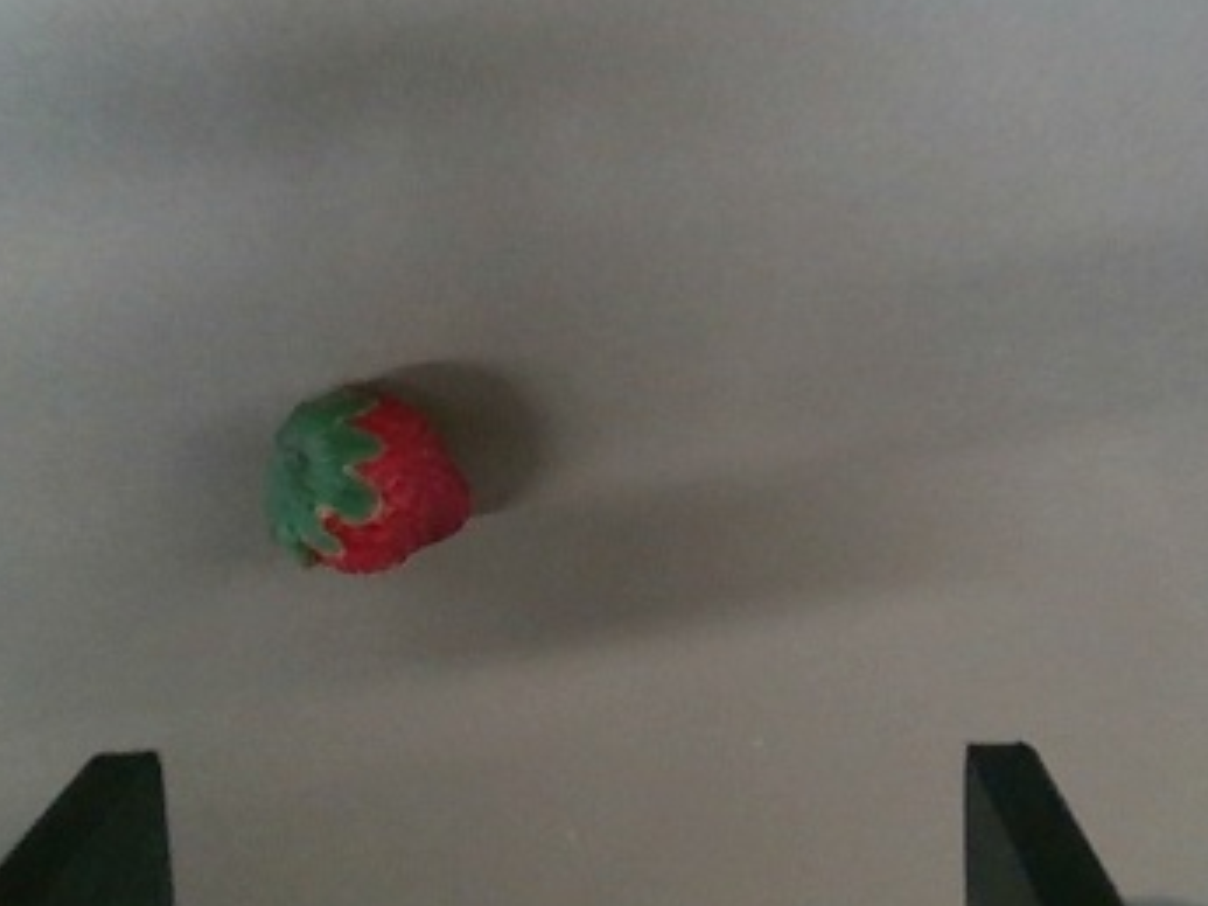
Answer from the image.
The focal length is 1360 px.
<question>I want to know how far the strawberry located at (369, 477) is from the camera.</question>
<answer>Approximately 22.3 cm</answer>
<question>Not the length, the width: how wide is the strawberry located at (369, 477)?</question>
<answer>Approximately 3.2 cm</answer>
